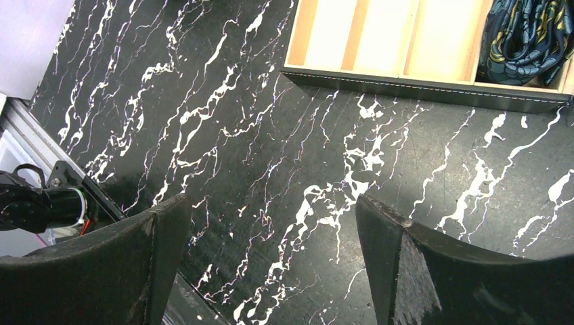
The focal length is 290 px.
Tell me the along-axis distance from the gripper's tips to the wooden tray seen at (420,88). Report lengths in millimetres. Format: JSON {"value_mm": 143}
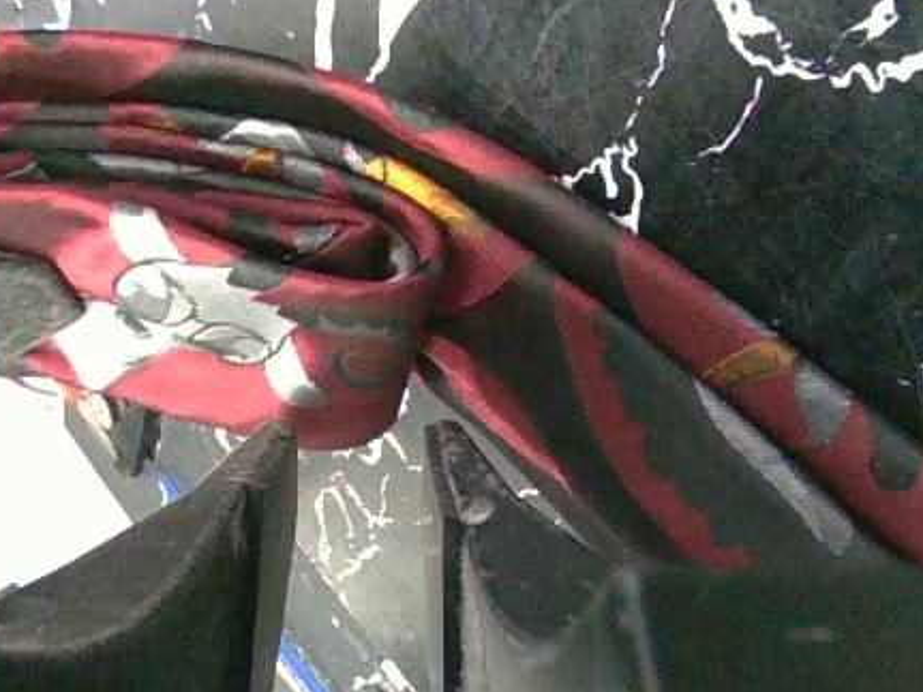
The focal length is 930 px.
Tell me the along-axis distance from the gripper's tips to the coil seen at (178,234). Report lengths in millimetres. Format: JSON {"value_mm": 12}
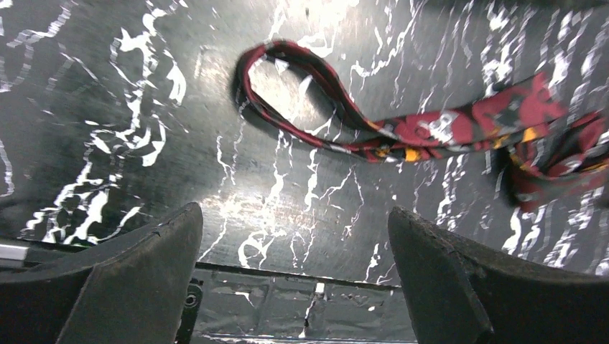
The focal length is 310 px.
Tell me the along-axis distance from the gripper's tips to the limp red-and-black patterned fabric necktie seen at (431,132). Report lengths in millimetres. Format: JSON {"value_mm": 146}
